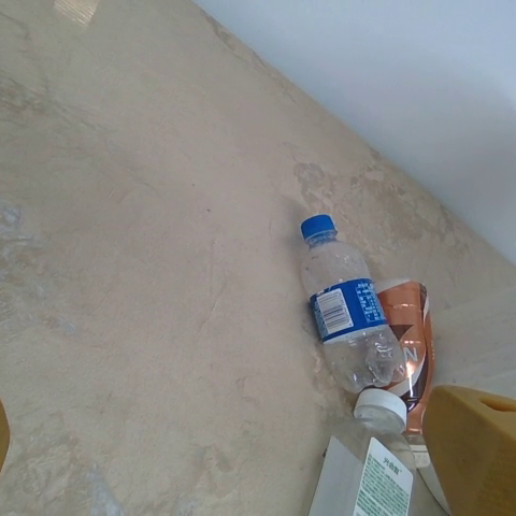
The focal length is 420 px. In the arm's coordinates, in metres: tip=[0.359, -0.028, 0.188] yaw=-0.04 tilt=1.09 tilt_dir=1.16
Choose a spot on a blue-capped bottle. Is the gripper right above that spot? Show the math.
Blue-capped bottle: pixel (363, 354)
Going straight down, the gripper lands at: (19, 453)
Gap right in the image ≈ 0.238 m
Gap up in the image ≈ 0.083 m
Image right, in the arm's axes = (cos(yaw), sin(yaw)) = (cos(-0.04), sin(-0.04)) = (0.999, -0.040)
Image up, in the arm's axes = (-sin(yaw), cos(yaw)) = (0.040, 0.999)
Move = gap right × image right + gap up × image up = 0.238 × (0.999, -0.040) + 0.083 × (0.040, 0.999) = (0.241, 0.073) m
Target = tip + move = (0.359, -0.028) + (0.241, 0.073) = (0.600, 0.045) m
Distance to move = √(0.241² + 0.073²) = 0.252 m
Lined up (within 0.02 m)? 0.252 ≥ 0.02, so no
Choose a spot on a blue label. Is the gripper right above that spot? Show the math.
Blue label: pixel (348, 306)
Going straight down, the gripper lands at: (19, 453)
Gap right in the image ≈ 0.222 m
Gap up in the image ≈ 0.118 m
Image right, in the arm's axes = (cos(yaw), sin(yaw)) = (cos(-0.04), sin(-0.04)) = (0.999, -0.040)
Image up, in the arm's axes = (-sin(yaw), cos(yaw)) = (0.040, 0.999)
Move = gap right × image right + gap up × image up = 0.222 × (0.999, -0.040) + 0.118 × (0.040, 0.999) = (0.226, 0.109) m
Target = tip + move = (0.359, -0.028) + (0.226, 0.109) = (0.585, 0.081) m
Distance to move = √(0.226² + 0.109²) = 0.251 m
Lined up (within 0.02 m)? 0.251 ≥ 0.02, so no
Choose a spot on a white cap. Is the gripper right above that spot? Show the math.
White cap: pixel (382, 398)
Going straight down, the gripper lands at: (19, 453)
Gap right in the image ≈ 0.270 m
Gap up in the image ≈ 0.053 m
Image right, in the arm's axes = (cos(yaw), sin(yaw)) = (cos(-0.04), sin(-0.04)) = (0.999, -0.040)
Image up, in the arm's axes = (-sin(yaw), cos(yaw)) = (0.040, 0.999)
Move = gap right × image right + gap up × image up = 0.270 × (0.999, -0.040) + 0.053 × (0.040, 0.999) = (0.272, 0.042) m
Target = tip + move = (0.359, -0.028) + (0.272, 0.042) = (0.631, 0.014) m
Distance to move = √(0.272² + 0.042²) = 0.275 m
Lined up (within 0.02 m)? 0.275 ≥ 0.02, so no
